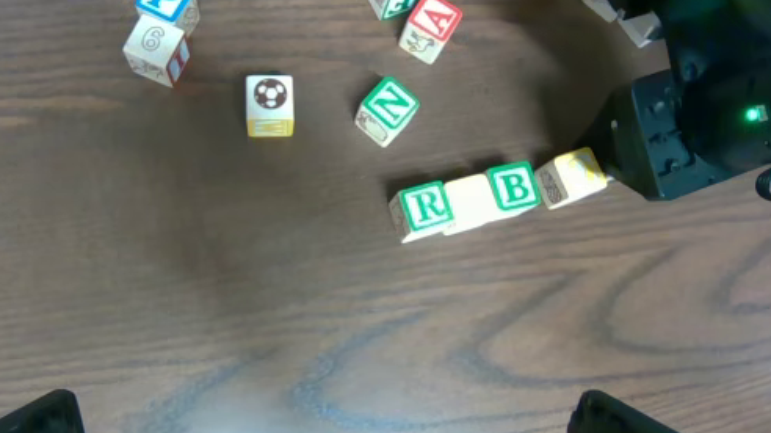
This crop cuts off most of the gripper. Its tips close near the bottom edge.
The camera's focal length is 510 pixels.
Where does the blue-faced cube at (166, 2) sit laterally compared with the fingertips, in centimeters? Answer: Left by 10.1 cm
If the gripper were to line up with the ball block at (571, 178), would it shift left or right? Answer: Right
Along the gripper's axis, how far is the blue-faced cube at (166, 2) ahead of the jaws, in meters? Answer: Approx. 0.293 m
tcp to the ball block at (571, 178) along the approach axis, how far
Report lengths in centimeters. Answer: Approx. 24.7 cm
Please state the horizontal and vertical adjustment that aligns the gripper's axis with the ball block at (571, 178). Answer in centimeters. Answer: Right by 16.3 cm, down by 3.8 cm
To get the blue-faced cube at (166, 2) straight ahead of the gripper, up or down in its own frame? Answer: Up
